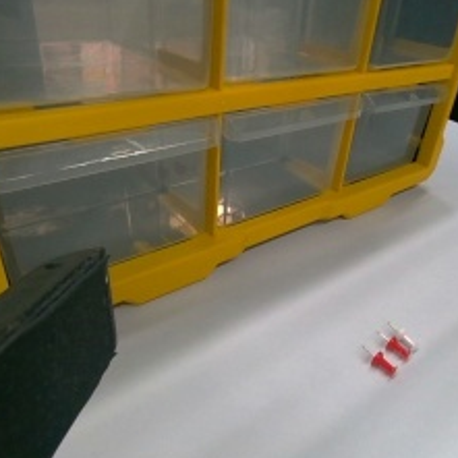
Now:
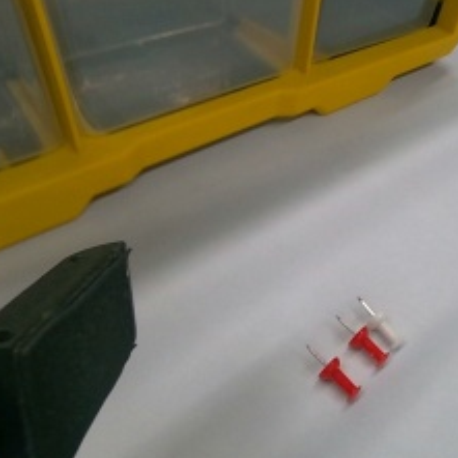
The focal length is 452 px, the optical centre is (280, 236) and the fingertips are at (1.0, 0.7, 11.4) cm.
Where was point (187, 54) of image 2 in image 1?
[256, 180]
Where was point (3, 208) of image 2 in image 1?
[171, 268]
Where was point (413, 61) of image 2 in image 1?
[403, 184]
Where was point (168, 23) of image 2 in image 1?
[243, 161]
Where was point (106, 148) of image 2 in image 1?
[228, 234]
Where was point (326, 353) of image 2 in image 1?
[373, 350]
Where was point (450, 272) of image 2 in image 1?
[443, 310]
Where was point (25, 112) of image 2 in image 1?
[175, 213]
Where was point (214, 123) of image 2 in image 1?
[286, 222]
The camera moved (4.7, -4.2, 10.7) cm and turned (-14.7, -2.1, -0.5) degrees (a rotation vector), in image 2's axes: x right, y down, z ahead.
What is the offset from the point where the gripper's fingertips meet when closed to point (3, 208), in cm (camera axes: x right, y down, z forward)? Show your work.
Same point in image 1: (171, 268)
Lens distortion: small
Without the rotation = (171, 268) rotated by (14.7, 2.1, 0.5) degrees = (187, 150)
Shift in x = 187 − 3 = 184 px
Pixels from centre = 187 − 280 = -93 px
Depth = (focal length × move right − pixels from centre × move ahead) ÷ shift = (452 × 4.7 − (-93) × 10.7) ÷ 184 = (2124.4 − (-995.1)) ÷ 184 = 3119.5 ÷ 184 = 17.0 cm
Right of the camera = (x − centre x) × depth ÷ focal length = (3 − 280) × 17.0 ÷ 452 = -10.4 cm
Down from the camera = (y − centre y) × depth ÷ focal length = (208 − 236) × 17.0 ÷ 452 = -1.1 cm
Offset = (right, down, depth) − fingertips = (-10.4, -1.1, 17.0) − (1.0, 0.7, 11.4) = (-11.4, -1.8, 5.6) cm
Between the fingers? no
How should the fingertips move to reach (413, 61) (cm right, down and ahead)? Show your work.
Same point in image 1: (403, 184)
Lens distortion: small
Without the rotation = (403, 184) rotated by (14.7, 2.1, 0.5) degrees = (431, 60)
Shift in x = 431 − 413 = 18 px
Pixels from centre = 431 − 280 = 151 px
Depth = (focal length × move right − pixels from centre × move ahead) ÷ shift = (452 × 4.7 − 151 × 10.7) ÷ 18 = (2124.4 − 1615.7) ÷ 18 = 508.7 ÷ 18 = 28.3 cm
Right of the camera = (x − centre x) × depth ÷ focal length = (413 − 280) × 28.3 ÷ 452 = 8.3 cm
Down from the camera = (y − centre y) × depth ÷ focal length = (61 − 236) × 28.3 ÷ 452 = -11.0 cm
Offset = (right, down, depth) − fingertips = (8.3, -11.0, 28.3) − (1.0, 0.7, 11.4) = (7.3, -11.7, 16.9) cm
Between the fingers? no
